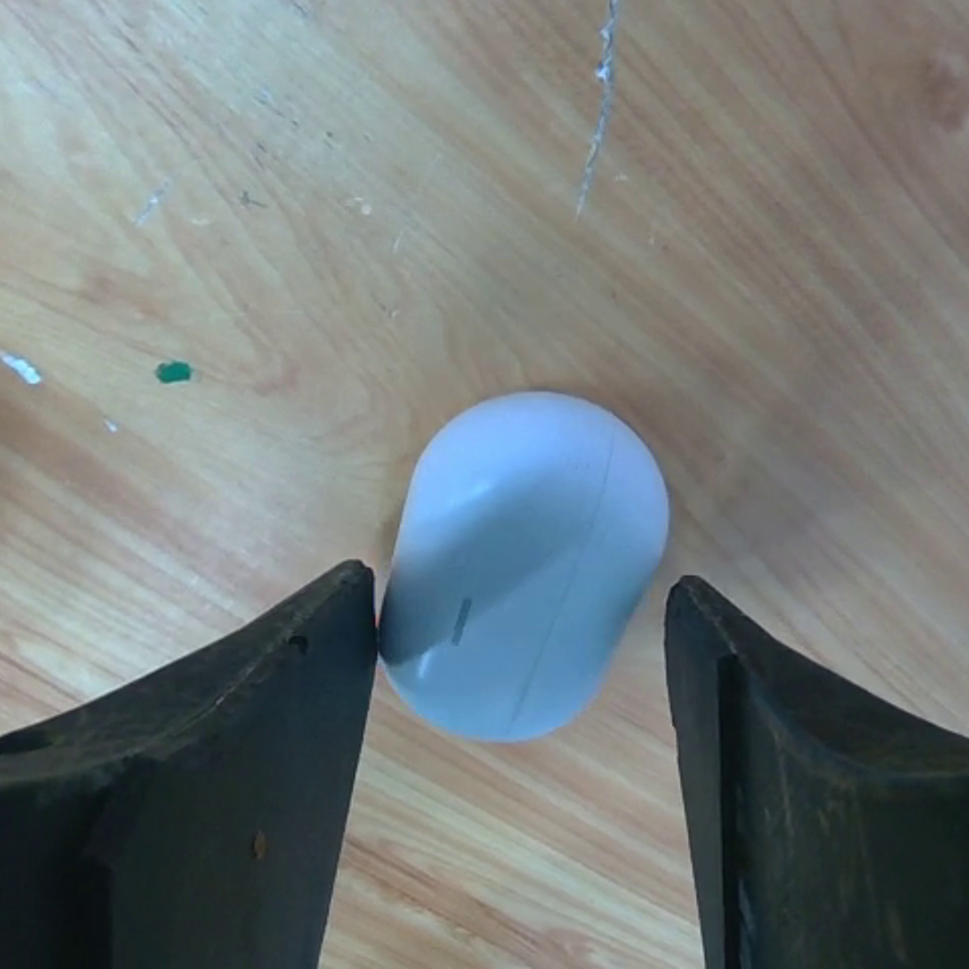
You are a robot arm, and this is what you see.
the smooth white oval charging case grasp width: 3.7 cm.
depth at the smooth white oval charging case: 12.0 cm.
